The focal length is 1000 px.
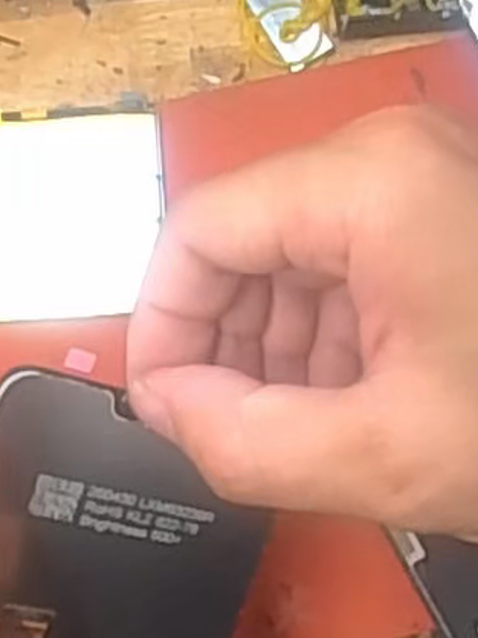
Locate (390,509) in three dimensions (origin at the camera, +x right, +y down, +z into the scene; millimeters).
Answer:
(27, 34, 181)

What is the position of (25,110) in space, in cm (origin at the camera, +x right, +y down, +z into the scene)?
(-8.0, -7.8, 36.7)

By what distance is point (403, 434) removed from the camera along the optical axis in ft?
0.585

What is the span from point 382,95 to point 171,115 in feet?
0.266

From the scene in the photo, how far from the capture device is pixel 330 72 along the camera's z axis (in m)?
0.382

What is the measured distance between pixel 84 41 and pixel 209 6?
0.052 meters

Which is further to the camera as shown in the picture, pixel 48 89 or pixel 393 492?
pixel 48 89

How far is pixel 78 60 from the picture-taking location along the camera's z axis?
15.04 inches

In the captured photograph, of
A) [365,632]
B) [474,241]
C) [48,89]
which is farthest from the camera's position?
[48,89]

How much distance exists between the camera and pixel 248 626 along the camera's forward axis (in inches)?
12.90

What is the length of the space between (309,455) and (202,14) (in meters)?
0.252

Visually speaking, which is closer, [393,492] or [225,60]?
[393,492]

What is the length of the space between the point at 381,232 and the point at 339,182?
0.47 inches

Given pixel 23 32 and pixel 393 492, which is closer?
pixel 393 492

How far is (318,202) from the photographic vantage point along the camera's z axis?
178mm

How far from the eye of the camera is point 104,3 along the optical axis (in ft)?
1.270

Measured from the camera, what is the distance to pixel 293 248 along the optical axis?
18.5cm

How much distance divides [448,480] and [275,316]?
2.76 inches

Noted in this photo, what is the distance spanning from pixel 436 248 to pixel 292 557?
0.185 m

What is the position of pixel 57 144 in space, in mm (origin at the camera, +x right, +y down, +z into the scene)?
(-67, -65, 363)

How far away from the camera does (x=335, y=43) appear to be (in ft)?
1.267

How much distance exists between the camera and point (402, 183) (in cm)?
17.1

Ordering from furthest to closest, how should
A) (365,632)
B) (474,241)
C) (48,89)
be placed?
(48,89) → (365,632) → (474,241)
